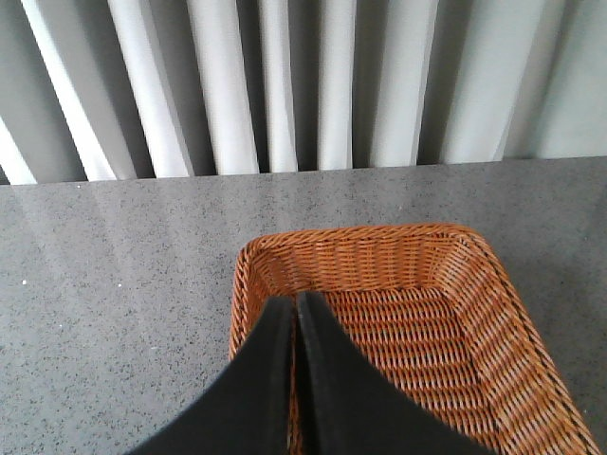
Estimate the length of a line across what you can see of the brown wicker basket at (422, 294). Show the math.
Real size ≈ 27.9 cm
Edges: (241, 253), (554, 366)
Size in the image = √((554 - 241)² + (366 - 253)²) = 333 px
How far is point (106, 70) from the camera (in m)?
0.586
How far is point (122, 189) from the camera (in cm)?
65.2
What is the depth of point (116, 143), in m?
0.638
